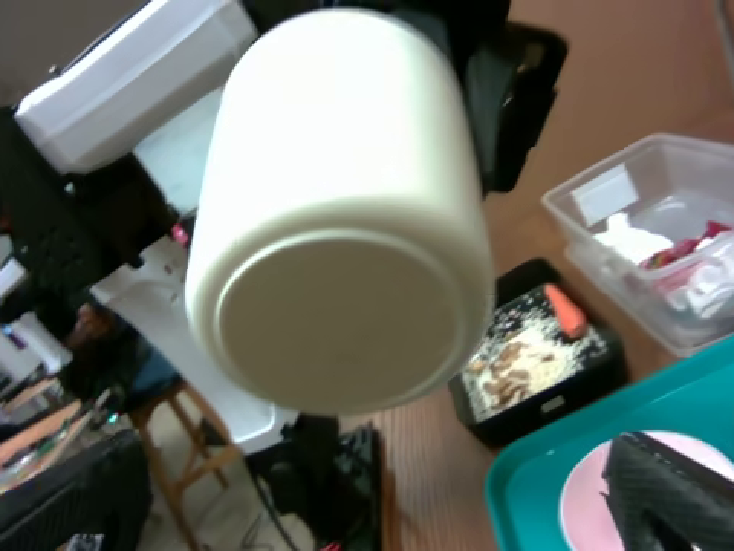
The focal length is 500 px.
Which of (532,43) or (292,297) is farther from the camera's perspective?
(532,43)

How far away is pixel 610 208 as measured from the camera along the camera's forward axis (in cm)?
74.0

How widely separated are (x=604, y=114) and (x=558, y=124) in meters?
0.085

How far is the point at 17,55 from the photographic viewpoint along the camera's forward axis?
3.828m

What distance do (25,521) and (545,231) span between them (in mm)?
888

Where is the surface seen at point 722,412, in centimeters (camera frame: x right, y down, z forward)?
(29.6, 11.4, 40.2)

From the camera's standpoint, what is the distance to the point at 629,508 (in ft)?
0.282

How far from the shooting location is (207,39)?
28.2cm

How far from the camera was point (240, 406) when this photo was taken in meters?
0.429

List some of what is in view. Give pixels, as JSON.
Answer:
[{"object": "red wrapper", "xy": [676, 253]}]

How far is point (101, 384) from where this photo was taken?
2.465m

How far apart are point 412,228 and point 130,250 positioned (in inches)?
14.29

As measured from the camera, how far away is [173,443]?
3121 millimetres

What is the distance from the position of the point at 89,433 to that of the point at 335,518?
7.433ft

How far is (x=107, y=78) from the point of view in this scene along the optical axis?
0.310 m

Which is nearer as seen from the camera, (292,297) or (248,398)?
(292,297)

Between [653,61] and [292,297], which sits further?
[653,61]

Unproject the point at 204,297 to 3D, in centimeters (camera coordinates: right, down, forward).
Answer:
(-2.7, 0.4, 8.3)
